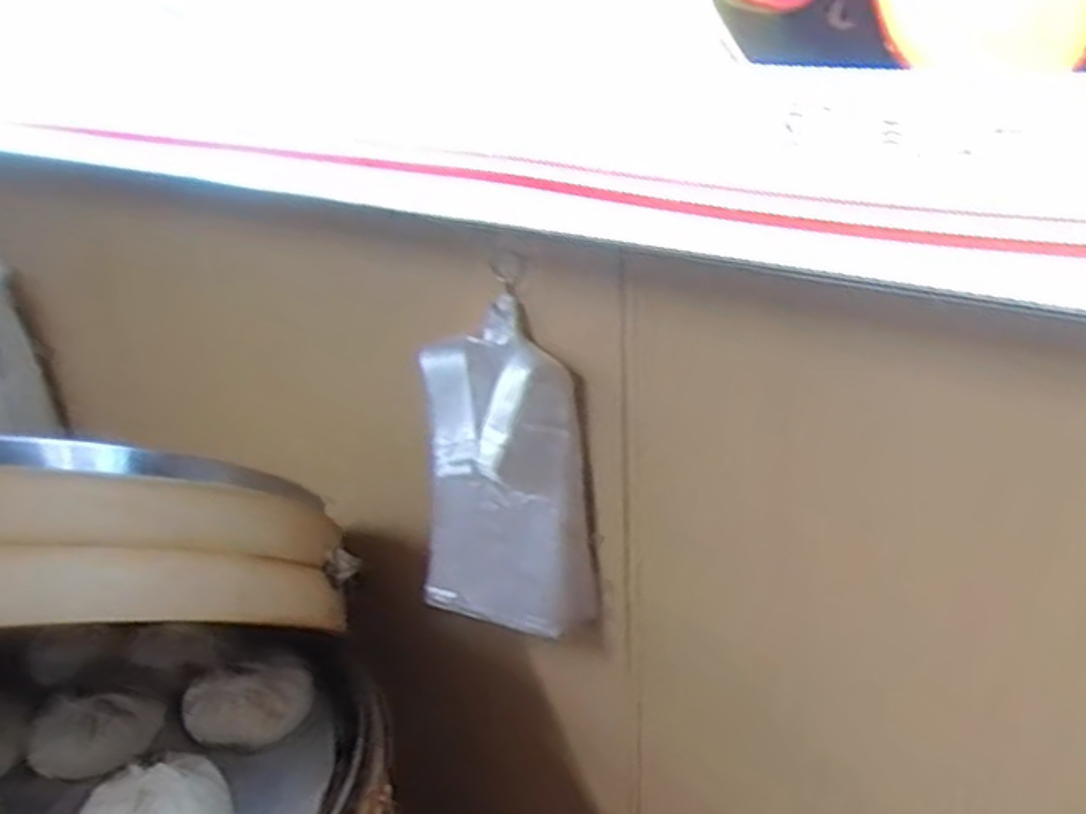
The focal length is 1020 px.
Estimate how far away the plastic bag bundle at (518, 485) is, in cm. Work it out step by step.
Edge pixels: (507, 287), (516, 630)
Real size ≈ 22.1 cm
Apparent size = √((516 - 507)² + (630 - 287)²) = 343 px
Depth = focal length × real size / apparent size = 1020 × 22.1 / 343 = 65.7 cm
